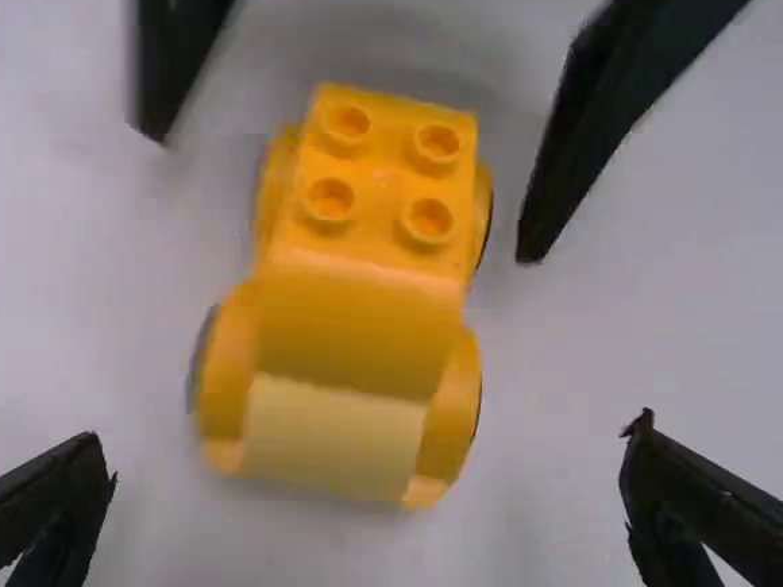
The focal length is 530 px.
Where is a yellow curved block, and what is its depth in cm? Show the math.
Pixel: (338, 381)
Edge pixels: (316, 488), (394, 97)
Span in the image = √((394 - 316)² + (488 - 97)²) = 399 px
True span ≈ 8.3 cm
Distance from the camera = focal length × true span / span in the image = 530 × 8.3 / 399 = 11.0 cm
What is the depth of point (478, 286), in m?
0.160
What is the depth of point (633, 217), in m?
0.179
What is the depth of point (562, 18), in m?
0.222
